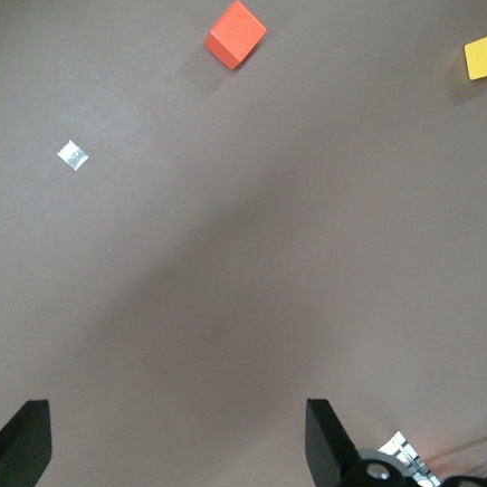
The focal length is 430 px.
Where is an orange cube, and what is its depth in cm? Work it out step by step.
Pixel: (236, 34)
Edge pixels: (216, 57), (253, 14)
Size in the image = sqrt((253 - 216)^2 + (57 - 14)^2) = 57 px
True size ≈ 6.4 cm
Depth = focal length * true size / size in the image = 430 * 6.4 / 57 = 48.3 cm
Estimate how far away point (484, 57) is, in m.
0.580
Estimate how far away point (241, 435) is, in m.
0.635
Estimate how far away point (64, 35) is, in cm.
50.6
